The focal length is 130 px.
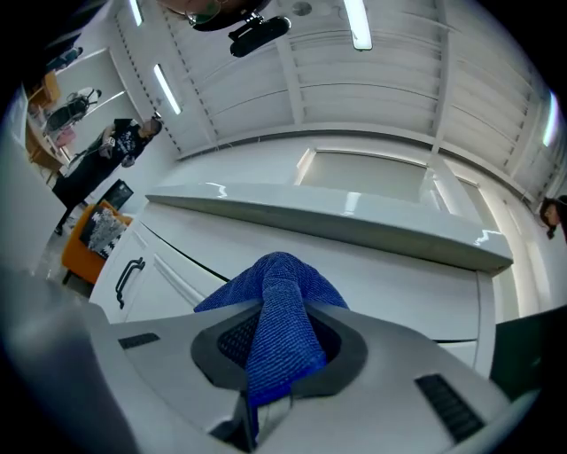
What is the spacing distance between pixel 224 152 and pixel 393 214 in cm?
293.2

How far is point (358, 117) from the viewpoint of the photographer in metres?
1.309

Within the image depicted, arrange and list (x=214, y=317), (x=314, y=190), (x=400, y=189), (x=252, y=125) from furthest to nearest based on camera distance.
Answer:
(x=252, y=125)
(x=400, y=189)
(x=314, y=190)
(x=214, y=317)

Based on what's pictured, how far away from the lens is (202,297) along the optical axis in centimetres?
15.2

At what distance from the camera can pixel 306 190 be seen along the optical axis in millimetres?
170

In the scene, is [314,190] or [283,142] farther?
[283,142]

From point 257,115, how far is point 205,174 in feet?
4.343

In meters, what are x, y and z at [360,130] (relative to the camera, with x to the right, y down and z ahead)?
(1.050, -1.361, 1.396)

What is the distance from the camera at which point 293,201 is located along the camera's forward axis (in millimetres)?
161

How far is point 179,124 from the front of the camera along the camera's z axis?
89.37 inches

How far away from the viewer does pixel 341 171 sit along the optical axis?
1.370m

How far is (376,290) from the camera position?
0.118m

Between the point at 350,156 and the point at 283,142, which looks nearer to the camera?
the point at 350,156

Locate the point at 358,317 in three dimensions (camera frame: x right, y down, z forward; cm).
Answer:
(4.6, 5.2, 6.6)

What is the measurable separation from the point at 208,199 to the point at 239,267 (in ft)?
0.452

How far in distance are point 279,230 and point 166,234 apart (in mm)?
271

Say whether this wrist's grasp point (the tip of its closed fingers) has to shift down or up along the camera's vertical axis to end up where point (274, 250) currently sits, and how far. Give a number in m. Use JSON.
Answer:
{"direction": "up", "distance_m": 0.028}

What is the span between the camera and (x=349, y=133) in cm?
152.9

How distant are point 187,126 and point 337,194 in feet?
13.230

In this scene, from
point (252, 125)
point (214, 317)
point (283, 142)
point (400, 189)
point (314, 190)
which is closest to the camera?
point (214, 317)

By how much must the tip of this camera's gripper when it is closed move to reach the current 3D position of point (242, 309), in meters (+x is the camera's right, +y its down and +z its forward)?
(-0.020, 0.000, -0.025)

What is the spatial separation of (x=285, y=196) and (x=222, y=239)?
122 mm

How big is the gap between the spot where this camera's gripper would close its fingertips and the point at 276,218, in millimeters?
103

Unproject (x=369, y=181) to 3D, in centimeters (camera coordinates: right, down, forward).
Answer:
(90.9, -52.1, 119.1)

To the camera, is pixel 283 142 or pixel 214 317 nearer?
pixel 214 317

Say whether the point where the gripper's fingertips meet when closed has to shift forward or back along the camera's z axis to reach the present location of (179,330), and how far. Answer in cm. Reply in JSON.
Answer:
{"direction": "back", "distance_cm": 6.8}

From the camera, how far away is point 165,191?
31.9 centimetres
